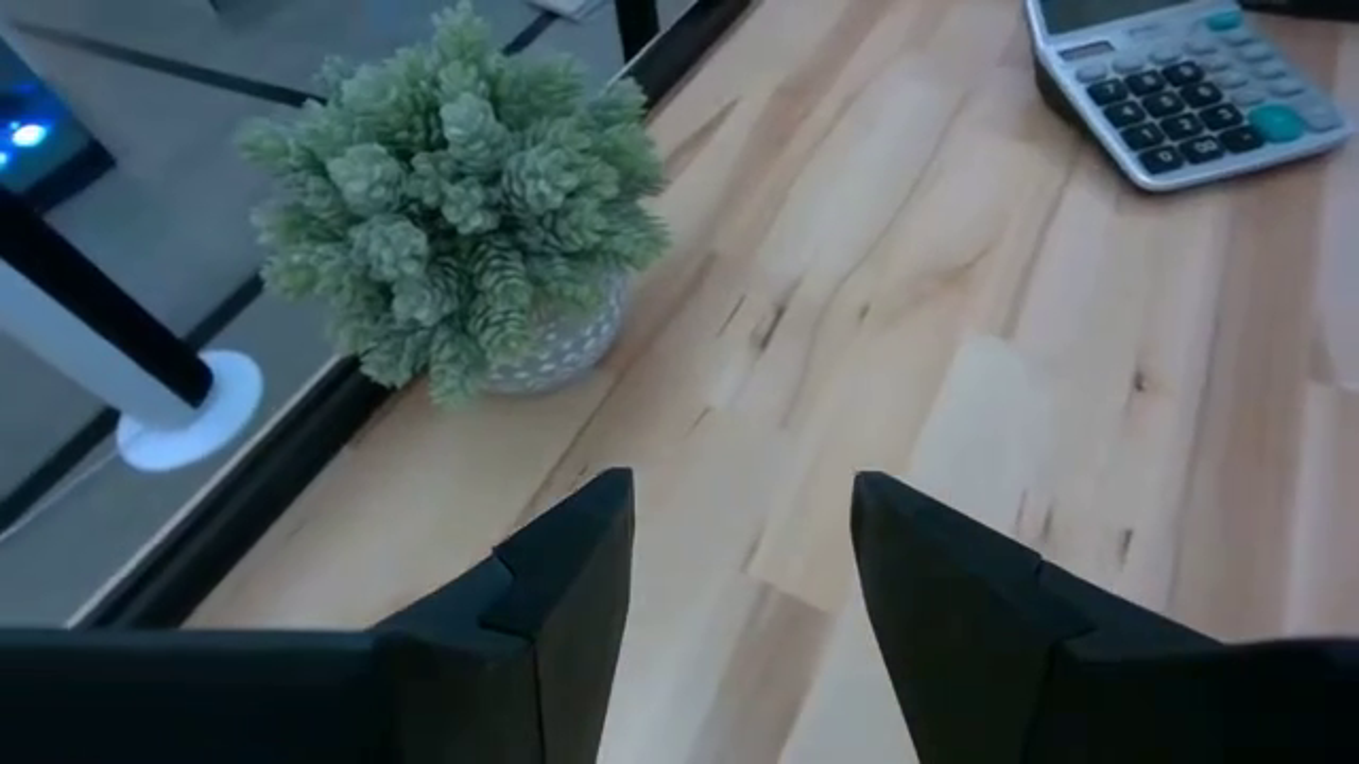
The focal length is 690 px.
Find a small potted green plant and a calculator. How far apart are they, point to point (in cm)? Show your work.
Small potted green plant: at (455, 221), depth ≈ 22.3 cm
Calculator: at (1158, 71), depth ≈ 37.8 cm
Gap across the image ≈ 35.9 cm
Depth gap = 37.8 - 22.3 = 15.5 cm
Total distance = √(gap across the image² + depth gap²) = √(35.9² + 15.5²) = 39.1 cm
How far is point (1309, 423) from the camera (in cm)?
27.1
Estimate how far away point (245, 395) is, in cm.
153.2
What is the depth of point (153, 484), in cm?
141.4
